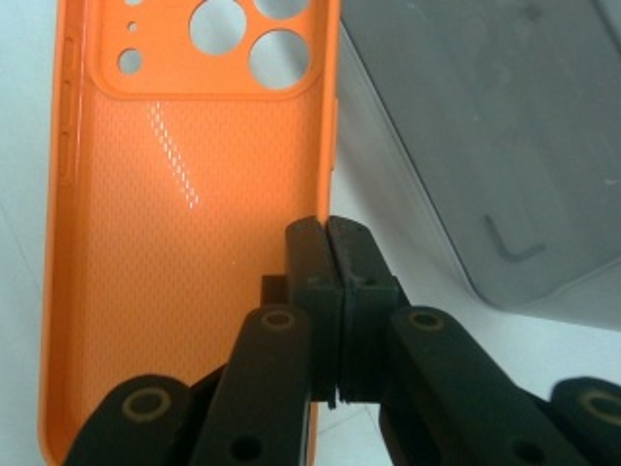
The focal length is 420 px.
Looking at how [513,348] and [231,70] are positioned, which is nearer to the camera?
[231,70]

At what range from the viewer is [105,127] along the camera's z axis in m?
0.10

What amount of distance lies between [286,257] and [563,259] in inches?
5.75

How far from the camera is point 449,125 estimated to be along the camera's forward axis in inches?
7.10

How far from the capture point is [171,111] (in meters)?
0.10

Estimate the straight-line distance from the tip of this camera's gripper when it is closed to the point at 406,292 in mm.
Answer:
72

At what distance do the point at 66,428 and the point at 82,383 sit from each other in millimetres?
11

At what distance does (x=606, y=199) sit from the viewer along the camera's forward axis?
188mm

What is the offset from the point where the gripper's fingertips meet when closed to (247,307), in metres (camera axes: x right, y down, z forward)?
(-0.017, 0.010, -0.012)

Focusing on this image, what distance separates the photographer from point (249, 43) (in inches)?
3.90

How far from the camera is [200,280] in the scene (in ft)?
0.33

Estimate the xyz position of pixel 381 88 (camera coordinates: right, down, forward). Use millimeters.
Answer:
(29, -61, 178)

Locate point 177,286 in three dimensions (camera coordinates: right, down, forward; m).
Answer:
(-0.032, 0.013, 0.100)

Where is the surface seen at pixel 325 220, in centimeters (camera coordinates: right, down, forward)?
(0.3, -0.3, 9.7)

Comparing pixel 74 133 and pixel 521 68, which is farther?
pixel 521 68

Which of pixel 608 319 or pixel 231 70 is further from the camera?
pixel 608 319

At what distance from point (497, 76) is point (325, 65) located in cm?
12.7

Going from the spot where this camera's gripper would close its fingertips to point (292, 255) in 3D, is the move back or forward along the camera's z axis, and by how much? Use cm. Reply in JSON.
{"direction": "back", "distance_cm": 2.8}

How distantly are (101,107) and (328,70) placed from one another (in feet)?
0.18

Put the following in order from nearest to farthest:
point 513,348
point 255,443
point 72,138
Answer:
point 255,443 → point 72,138 → point 513,348

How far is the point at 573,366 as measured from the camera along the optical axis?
17.9 centimetres

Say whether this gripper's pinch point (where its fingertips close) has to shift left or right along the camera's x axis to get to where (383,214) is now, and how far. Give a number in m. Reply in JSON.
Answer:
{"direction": "right", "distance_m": 0.028}

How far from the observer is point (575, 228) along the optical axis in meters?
0.18

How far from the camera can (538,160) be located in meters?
0.18

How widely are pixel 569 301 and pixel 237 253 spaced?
151mm

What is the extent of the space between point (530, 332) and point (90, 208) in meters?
0.17

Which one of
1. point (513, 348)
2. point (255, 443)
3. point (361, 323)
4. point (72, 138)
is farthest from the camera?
point (513, 348)
